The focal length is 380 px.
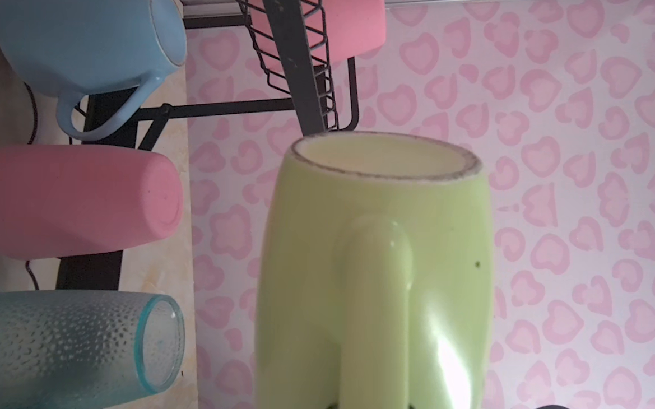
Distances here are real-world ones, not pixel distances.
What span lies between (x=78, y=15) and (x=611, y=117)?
2.559ft

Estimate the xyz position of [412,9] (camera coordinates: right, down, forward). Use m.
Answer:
(0.160, -0.338, 0.690)

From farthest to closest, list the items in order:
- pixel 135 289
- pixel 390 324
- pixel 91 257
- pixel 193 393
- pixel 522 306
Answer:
pixel 522 306, pixel 193 393, pixel 135 289, pixel 91 257, pixel 390 324

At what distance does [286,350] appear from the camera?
0.10 meters

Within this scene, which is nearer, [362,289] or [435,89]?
[362,289]

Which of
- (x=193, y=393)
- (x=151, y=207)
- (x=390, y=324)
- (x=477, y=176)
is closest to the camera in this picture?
(x=390, y=324)

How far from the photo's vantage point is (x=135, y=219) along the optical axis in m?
0.27

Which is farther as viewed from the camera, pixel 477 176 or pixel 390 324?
pixel 477 176

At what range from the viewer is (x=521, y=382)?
2.046 ft

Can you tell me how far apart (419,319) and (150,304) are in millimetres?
212

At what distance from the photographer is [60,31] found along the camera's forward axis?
290 mm

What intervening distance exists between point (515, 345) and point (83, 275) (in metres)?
0.64

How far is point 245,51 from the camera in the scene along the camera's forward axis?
0.72 meters

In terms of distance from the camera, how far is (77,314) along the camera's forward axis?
242 millimetres

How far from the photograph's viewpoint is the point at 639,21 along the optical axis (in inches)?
25.21

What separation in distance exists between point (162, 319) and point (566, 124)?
702 millimetres

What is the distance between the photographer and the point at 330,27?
0.30 meters

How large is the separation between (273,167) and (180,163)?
0.15 metres

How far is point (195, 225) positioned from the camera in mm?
702

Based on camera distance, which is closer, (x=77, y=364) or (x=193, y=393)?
(x=77, y=364)

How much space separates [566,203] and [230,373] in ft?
2.18

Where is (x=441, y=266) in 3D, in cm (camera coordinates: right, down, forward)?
(2.8, 1.4, 8.9)

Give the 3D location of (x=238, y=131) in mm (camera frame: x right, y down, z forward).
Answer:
(-156, -124, 709)
